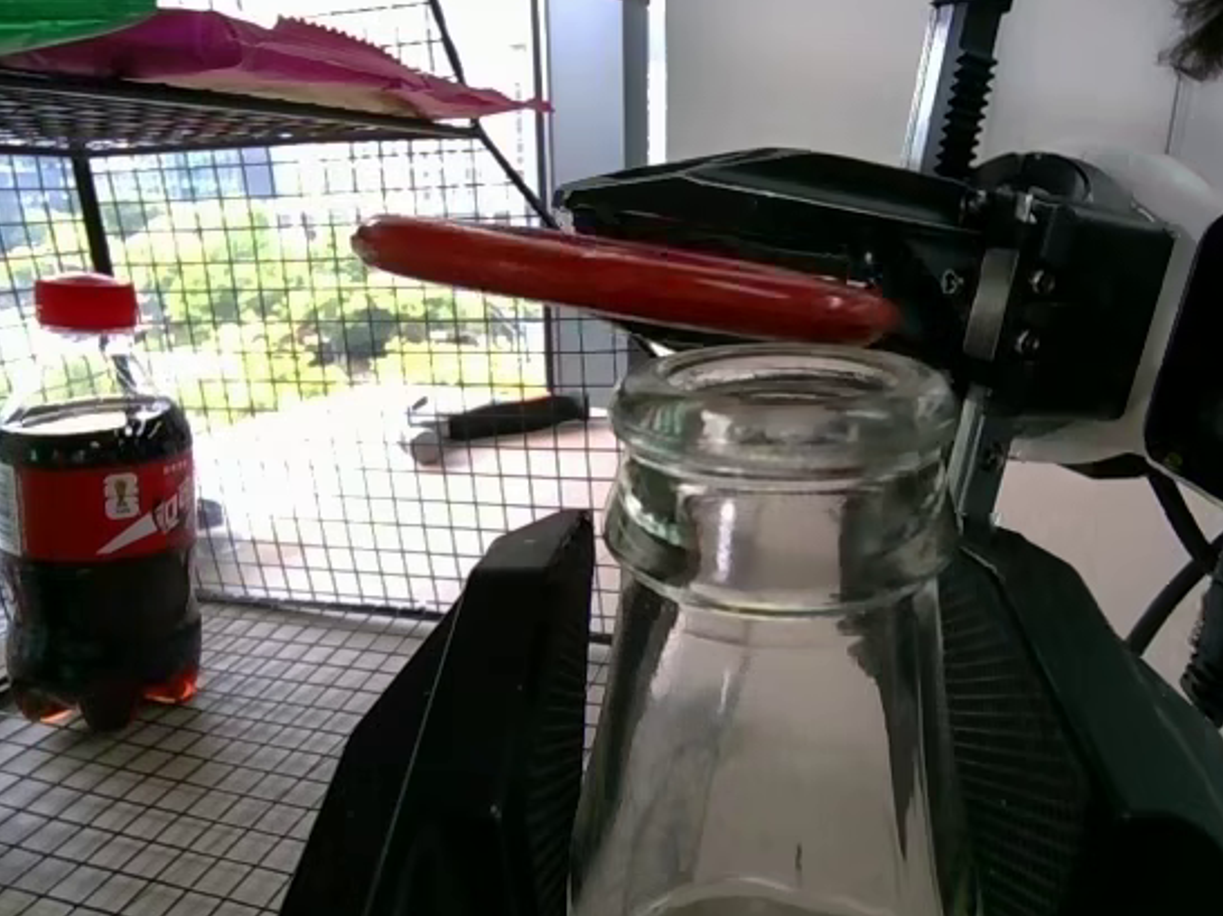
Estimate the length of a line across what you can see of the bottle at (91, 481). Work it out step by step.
True span ≈ 15.6 cm
Edge pixels: (82, 276), (104, 728)
Apparent span = √((104 - 82)² + (728 - 276)²) = 453 px
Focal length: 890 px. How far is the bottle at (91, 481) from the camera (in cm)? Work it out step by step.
Depth = focal length · true span / apparent span = 890 · 15.6 / 453 = 30.6 cm
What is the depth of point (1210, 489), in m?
0.135
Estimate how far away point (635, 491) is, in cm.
8.4
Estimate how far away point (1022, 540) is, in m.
0.088
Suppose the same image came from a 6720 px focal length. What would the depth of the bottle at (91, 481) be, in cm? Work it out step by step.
Depth = focal length · true span / apparent span = 6720 · 15.6 / 453 = 231.4 cm
